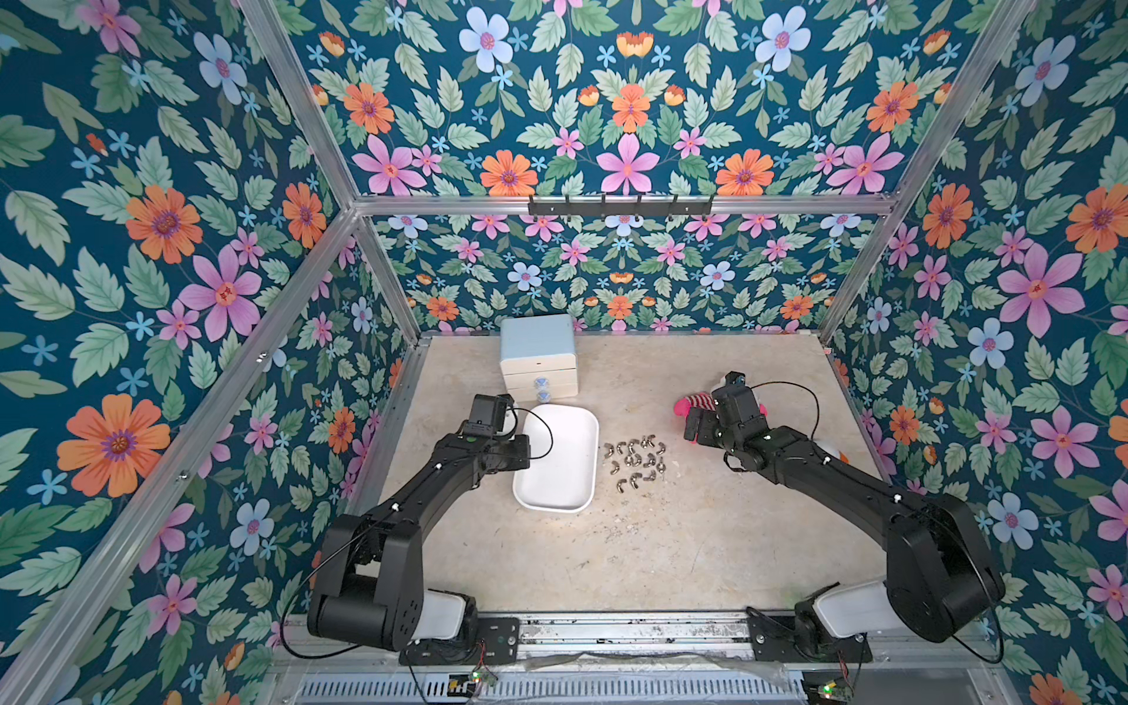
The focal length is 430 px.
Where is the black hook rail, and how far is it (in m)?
(567, 208), 0.939 m
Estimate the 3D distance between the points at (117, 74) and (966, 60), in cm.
125.9
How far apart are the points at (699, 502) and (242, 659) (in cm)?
83.5
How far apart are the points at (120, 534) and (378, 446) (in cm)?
56.9
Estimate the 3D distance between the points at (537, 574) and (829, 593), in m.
0.500
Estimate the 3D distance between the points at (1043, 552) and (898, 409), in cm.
37.4
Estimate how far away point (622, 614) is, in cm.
78.7
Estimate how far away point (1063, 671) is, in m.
0.640
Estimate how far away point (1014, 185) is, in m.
0.702
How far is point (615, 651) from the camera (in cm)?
74.5
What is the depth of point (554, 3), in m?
0.687
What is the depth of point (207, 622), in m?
0.630
